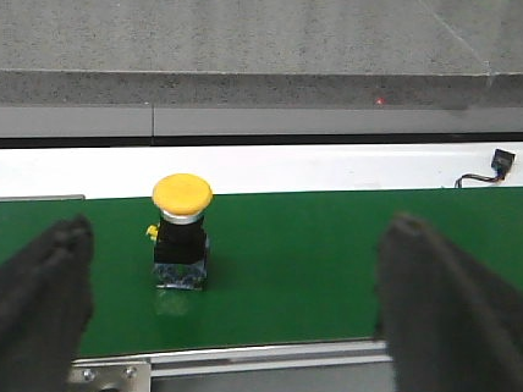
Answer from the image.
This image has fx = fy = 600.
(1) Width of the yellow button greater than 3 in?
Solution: No.
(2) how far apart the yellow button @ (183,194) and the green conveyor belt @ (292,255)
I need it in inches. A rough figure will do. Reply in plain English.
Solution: The Euclidean distance from the yellow button @ (183,194) to the green conveyor belt @ (292,255) measures 4 in.
